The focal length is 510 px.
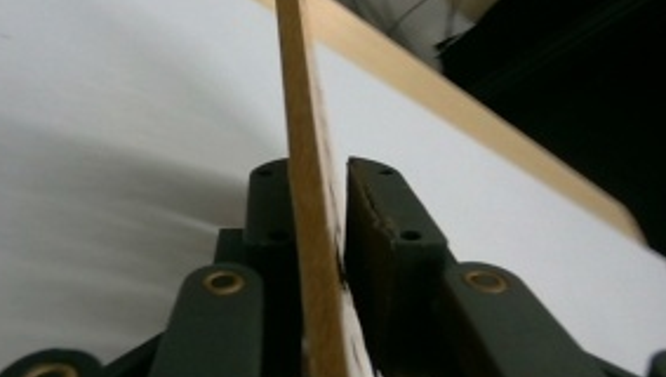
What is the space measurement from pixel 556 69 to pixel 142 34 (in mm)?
1502

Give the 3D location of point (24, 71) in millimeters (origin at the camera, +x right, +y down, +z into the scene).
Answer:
(-93, -35, 143)

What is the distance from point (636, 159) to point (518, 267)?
4.005 ft

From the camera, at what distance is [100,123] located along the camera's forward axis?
0.508ft

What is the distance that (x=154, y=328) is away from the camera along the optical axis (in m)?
0.138

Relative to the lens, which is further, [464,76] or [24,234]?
[464,76]

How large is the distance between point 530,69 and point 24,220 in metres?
1.557

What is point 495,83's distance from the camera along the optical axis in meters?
1.577

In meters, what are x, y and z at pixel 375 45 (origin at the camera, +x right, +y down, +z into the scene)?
(0.031, -0.108, 0.387)

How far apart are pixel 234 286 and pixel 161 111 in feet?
0.405

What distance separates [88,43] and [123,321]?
95 mm

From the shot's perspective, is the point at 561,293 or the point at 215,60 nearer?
the point at 215,60

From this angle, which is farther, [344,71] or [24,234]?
[344,71]

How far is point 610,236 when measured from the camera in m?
0.515

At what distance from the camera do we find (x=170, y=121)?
0.176 metres

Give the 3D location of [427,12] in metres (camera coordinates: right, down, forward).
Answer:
(0.403, -0.763, 2.237)

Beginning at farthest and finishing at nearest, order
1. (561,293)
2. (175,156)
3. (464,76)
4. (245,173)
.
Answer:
1. (464,76)
2. (561,293)
3. (245,173)
4. (175,156)

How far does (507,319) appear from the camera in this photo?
0.065 meters

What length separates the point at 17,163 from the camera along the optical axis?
0.130m

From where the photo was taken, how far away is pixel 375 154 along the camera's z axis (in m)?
0.270

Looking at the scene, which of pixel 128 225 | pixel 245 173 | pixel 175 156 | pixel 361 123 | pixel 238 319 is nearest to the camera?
pixel 238 319

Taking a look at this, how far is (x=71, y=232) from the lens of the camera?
5.24 inches

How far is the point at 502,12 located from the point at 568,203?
4.240 feet
